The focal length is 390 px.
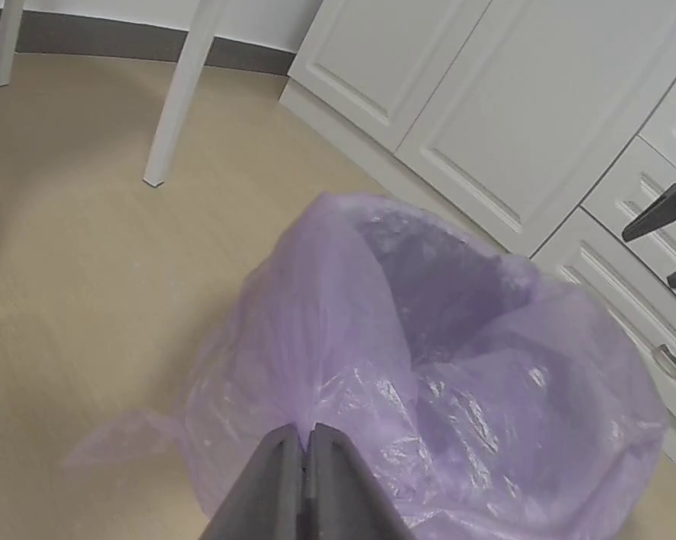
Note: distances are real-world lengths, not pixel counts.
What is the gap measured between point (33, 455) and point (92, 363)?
0.10 m

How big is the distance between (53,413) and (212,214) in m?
0.36

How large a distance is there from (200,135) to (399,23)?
0.53 metres

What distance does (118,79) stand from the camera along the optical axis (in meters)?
0.71

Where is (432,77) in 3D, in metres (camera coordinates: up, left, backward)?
(0.427, -0.219, -0.818)

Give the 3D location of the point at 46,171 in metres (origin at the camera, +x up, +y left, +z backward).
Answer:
(0.127, 0.394, -0.438)

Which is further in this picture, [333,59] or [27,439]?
[333,59]

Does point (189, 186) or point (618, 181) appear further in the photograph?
point (618, 181)

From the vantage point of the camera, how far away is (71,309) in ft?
1.12

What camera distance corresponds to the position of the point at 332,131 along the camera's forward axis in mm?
1002

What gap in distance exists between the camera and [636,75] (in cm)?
60.6

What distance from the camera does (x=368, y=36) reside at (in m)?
0.86

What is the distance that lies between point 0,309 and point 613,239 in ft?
3.20

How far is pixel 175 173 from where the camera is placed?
586 mm

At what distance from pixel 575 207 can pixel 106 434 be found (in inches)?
33.90

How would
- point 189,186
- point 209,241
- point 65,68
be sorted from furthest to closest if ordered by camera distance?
point 65,68 → point 189,186 → point 209,241

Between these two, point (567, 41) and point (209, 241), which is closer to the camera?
point (209, 241)

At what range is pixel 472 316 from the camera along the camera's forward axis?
1.027ft

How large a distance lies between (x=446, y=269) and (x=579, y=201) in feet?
1.99

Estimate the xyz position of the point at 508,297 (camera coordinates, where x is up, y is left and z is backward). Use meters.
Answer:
(-0.023, -0.133, -0.299)

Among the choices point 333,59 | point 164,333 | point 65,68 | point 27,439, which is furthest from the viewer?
point 333,59

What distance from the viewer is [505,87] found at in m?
0.75

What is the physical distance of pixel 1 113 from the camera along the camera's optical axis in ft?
1.49
